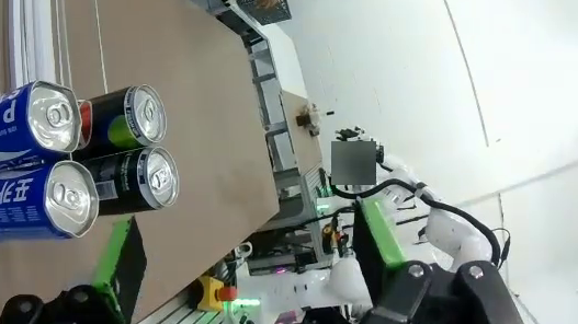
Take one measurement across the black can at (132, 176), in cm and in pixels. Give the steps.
Actual span ≈ 5.2 cm
Edges: (128, 152), (140, 210)
Span in pixels = √((140 - 128)² + (210 - 152)²) = 59 px
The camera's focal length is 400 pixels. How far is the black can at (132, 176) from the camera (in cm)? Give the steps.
Distance = focal length · actual span / span in pixels = 400 · 5.2 / 59 = 35.3 cm
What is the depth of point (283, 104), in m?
3.010
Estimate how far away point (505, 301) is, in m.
0.079
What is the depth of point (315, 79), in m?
4.947
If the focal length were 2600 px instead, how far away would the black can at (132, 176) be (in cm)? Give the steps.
Distance = focal length · actual span / span in pixels = 2600 · 5.2 / 59 = 229.2 cm
